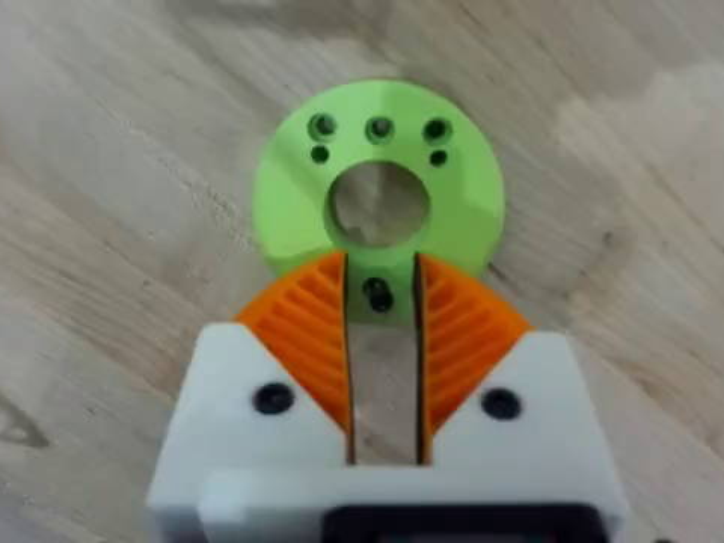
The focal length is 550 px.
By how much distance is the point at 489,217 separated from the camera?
20.3 centimetres

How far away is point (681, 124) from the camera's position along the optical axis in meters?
0.196

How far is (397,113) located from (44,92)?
12.9 cm

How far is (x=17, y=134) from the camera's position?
20.9 cm

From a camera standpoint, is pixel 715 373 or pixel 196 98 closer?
pixel 196 98

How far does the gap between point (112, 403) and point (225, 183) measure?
11.4cm

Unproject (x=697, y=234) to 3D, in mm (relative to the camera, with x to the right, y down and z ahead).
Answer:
(130, -14, 210)

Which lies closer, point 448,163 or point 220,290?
point 448,163

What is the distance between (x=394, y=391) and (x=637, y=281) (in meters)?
0.109

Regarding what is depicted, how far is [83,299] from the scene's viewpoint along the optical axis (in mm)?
231

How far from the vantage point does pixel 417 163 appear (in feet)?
0.655

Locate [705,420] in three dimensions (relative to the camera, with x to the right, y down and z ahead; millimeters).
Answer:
(150, 65, 236)

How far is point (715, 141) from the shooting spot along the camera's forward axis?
19.8 cm

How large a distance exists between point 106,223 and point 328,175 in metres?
0.091

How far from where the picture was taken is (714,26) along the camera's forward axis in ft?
0.608

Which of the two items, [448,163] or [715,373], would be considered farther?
[715,373]

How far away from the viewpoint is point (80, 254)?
224mm

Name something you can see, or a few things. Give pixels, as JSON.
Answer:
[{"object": "green ring disc", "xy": [379, 190]}]
